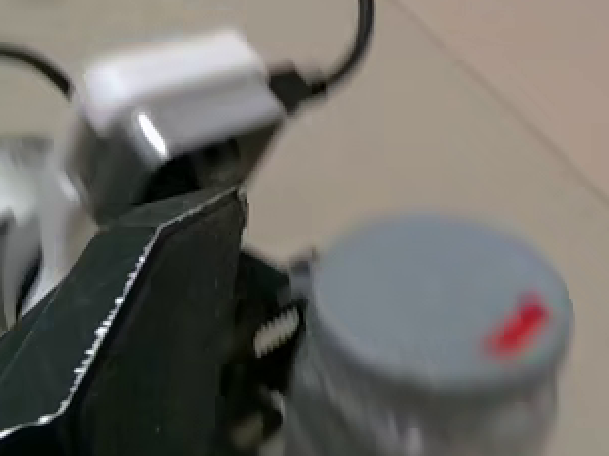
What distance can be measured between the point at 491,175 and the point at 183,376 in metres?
0.403

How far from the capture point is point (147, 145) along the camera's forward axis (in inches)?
6.78

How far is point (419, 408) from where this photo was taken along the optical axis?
14.4 cm

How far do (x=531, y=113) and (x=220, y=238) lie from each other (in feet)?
1.563

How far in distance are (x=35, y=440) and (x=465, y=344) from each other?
96 millimetres

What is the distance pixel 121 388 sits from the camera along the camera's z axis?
69 millimetres

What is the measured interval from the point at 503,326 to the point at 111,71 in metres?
0.097

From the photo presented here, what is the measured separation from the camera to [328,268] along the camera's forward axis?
0.517ft

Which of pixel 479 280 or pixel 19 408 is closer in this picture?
pixel 19 408

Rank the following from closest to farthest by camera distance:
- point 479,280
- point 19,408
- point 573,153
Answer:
point 19,408 → point 479,280 → point 573,153

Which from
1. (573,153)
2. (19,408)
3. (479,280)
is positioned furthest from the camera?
(573,153)

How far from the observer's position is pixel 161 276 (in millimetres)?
77

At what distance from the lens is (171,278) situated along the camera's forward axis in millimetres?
80

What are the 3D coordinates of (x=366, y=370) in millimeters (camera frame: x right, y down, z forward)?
(11, 25, 145)

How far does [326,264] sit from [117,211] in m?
0.057

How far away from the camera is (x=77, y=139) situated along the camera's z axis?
0.186 metres

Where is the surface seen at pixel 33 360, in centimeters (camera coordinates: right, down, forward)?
(-2.1, 1.0, 6.7)

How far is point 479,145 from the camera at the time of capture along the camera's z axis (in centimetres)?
49.1

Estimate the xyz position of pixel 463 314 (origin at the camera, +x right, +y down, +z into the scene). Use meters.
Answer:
(0.030, 0.016, 0.151)

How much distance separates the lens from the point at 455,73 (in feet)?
1.883

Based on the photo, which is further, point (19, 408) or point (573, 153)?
point (573, 153)

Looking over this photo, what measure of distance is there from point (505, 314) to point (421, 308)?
1.6 cm
